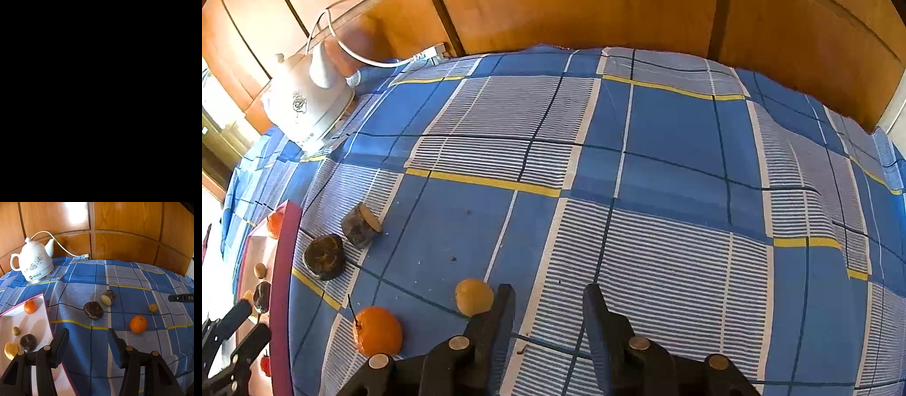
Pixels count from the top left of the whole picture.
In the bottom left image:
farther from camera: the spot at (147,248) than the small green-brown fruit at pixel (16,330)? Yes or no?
Yes

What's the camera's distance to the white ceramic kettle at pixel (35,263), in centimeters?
26.8 centimeters

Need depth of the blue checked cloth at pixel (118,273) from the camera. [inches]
14.1 inches

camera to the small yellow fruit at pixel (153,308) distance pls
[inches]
8.9 inches

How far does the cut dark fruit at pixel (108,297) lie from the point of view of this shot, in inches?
8.9 inches

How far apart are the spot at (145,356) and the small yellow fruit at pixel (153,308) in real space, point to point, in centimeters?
20.1 centimeters

